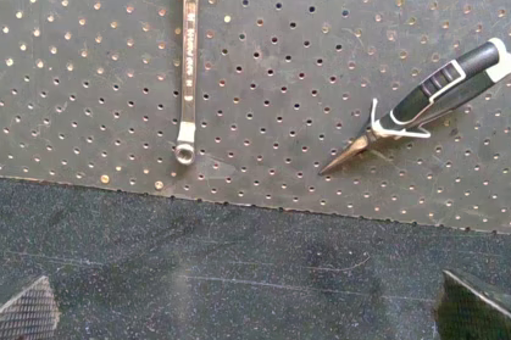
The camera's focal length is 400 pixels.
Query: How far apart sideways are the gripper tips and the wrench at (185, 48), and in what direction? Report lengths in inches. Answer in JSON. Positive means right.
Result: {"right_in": -2.2}
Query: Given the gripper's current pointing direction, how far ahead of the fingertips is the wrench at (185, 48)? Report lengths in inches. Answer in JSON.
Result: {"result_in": 9.6}
